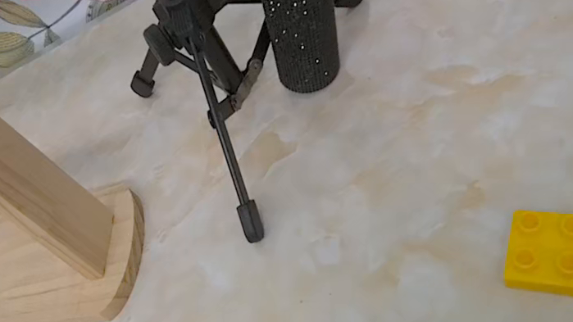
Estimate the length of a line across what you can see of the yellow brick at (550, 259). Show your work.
True size ≈ 3.4 cm
Edge pixels: (546, 292), (556, 212)
Size in pixels = √((556 − 546)² + (292 − 212)²) = 81 px
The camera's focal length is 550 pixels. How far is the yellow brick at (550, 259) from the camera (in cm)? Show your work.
Depth = focal length × true size ÷ size in pixels = 550 × 3.4 ÷ 81 = 23.1 cm
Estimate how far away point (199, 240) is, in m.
0.335
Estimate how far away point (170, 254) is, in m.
0.340
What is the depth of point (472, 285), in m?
0.252
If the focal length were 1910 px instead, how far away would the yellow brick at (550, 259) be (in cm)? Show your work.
Depth = focal length × true size ÷ size in pixels = 1910 × 3.4 ÷ 81 = 80.2 cm
